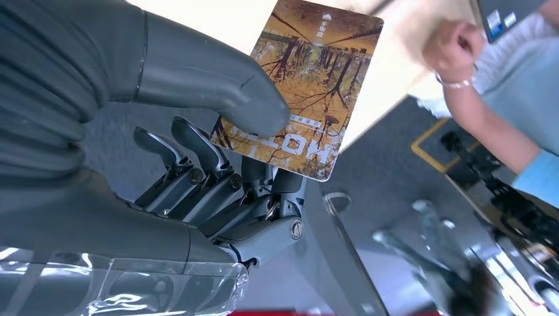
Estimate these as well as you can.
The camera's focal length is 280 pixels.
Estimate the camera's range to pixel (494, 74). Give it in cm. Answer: Approximately 73.8 cm
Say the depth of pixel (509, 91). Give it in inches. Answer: Approximately 28.9 in
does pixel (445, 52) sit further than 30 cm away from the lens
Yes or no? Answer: Yes
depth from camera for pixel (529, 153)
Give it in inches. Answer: Approximately 25.2 in
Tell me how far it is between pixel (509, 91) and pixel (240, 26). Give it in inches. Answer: Approximately 29.6 in
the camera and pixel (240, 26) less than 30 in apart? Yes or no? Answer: Yes
